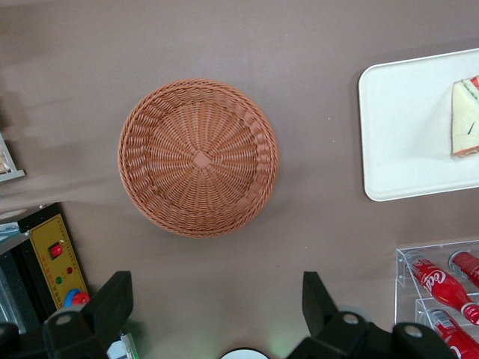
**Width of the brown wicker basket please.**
Roughly 11.4 in.

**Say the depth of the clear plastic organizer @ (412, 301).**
Roughly 25.8 in.

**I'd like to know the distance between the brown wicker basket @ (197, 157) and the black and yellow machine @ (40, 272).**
Roughly 13.9 in.

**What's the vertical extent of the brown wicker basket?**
Roughly 2.2 in.

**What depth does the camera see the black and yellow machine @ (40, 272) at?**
Roughly 20.6 in.

